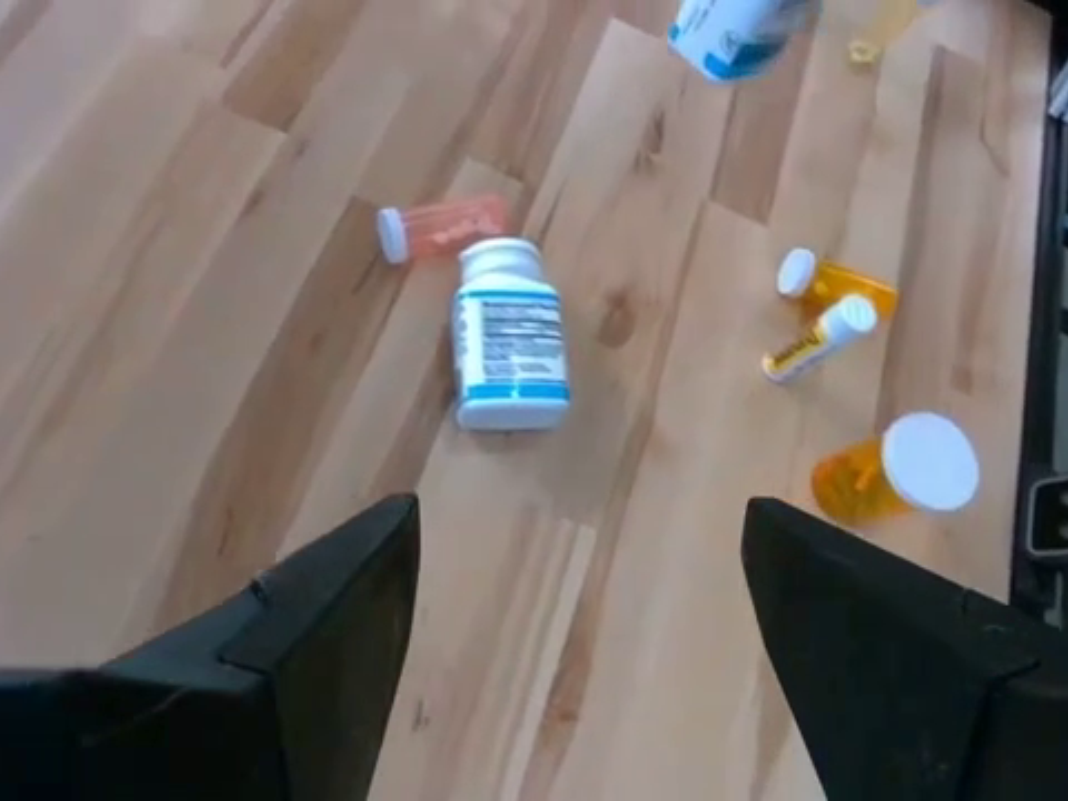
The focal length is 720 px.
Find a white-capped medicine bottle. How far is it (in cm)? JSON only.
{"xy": [508, 321], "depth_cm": 32.4}
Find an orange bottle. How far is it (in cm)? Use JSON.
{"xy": [423, 232], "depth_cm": 36.3}
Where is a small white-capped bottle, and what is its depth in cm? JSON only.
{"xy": [844, 323], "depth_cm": 32.9}
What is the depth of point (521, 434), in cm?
34.9
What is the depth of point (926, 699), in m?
0.067
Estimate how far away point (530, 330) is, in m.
0.325
